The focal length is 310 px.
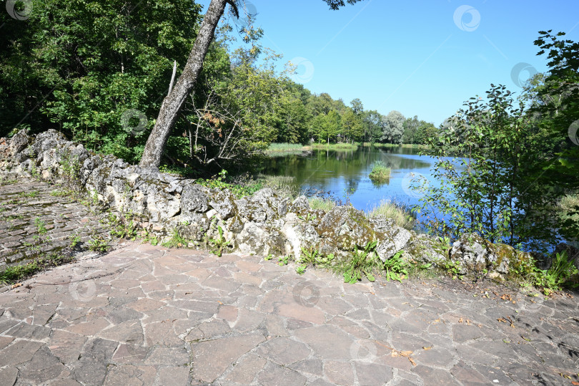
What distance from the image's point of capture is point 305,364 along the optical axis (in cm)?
280

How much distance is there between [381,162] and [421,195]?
13.1m

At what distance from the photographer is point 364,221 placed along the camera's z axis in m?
5.11

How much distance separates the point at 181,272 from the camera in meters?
4.51

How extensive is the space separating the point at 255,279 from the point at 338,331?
1530 millimetres

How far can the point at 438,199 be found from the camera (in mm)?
6090

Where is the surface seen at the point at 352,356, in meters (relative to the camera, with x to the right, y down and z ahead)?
(0.60, 1.57, 2.94)

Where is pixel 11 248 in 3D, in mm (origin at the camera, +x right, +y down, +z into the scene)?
(-4271, 847, 4703)

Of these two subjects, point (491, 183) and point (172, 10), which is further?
point (172, 10)

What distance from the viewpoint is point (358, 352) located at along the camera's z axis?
2.99 meters

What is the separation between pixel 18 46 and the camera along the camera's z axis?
38.1 feet

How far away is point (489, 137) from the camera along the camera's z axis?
18.3 ft

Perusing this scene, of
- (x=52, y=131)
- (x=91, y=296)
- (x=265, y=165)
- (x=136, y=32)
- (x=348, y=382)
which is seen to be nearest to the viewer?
(x=348, y=382)

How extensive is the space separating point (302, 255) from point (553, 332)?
10.7 ft

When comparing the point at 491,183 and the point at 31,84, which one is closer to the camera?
the point at 491,183

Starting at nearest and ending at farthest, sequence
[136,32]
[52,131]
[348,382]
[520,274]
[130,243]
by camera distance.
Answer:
[348,382] → [520,274] → [130,243] → [52,131] → [136,32]

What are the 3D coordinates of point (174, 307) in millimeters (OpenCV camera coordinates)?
(-1346, 1342, 3588)

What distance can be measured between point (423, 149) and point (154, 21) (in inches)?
452

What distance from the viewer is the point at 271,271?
472cm

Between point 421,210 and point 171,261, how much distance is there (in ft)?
17.6

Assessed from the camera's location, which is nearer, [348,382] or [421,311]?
[348,382]

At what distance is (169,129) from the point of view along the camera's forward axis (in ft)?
27.7

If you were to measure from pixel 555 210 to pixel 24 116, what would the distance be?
1638cm
